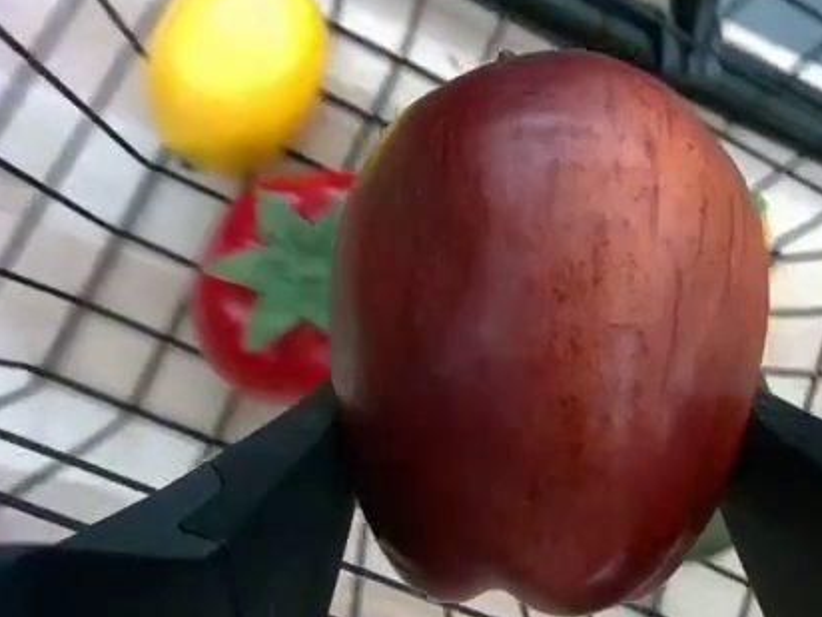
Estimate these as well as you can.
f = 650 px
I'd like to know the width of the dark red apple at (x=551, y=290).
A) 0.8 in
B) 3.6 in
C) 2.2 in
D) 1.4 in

C)

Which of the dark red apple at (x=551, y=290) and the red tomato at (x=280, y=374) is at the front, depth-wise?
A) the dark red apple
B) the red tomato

A)

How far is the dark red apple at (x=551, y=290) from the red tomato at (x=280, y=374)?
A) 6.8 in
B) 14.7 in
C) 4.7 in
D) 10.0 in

C)

